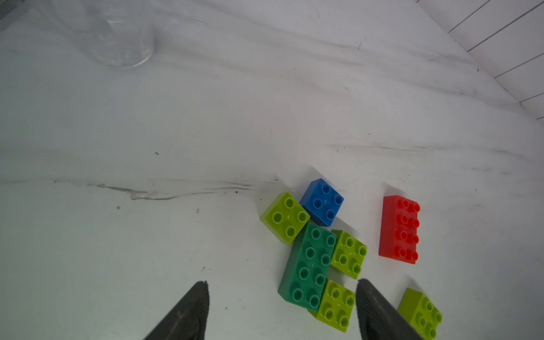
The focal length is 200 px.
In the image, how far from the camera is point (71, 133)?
0.504ft

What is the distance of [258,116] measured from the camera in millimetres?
202

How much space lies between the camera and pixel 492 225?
28.5 centimetres

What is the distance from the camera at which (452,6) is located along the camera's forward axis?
31.0 cm

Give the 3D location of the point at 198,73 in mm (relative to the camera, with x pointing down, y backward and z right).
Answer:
(-84, -191, -67)

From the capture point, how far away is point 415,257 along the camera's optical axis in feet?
0.676

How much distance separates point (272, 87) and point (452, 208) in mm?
278

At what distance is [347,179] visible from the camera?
0.221 meters

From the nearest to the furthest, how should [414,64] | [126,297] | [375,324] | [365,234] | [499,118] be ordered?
1. [375,324]
2. [126,297]
3. [365,234]
4. [414,64]
5. [499,118]

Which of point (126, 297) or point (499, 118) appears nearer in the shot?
point (126, 297)

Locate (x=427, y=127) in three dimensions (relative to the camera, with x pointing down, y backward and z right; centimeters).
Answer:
(-5.6, -27.7, 21.7)

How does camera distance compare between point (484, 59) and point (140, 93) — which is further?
point (484, 59)

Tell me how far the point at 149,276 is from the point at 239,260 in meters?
0.067

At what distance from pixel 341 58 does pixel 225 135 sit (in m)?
0.174

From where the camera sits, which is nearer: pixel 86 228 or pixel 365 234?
pixel 86 228

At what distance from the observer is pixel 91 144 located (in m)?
0.156

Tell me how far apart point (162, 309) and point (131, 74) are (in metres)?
0.176

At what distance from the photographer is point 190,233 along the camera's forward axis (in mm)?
165

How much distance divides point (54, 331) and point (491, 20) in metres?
0.592

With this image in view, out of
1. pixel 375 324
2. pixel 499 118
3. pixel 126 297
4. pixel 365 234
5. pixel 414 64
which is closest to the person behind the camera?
pixel 375 324

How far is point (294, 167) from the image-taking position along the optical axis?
20.4 cm

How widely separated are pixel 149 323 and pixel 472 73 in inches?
21.18

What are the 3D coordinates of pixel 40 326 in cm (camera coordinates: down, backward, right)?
(9.2, -13.1, -14.5)
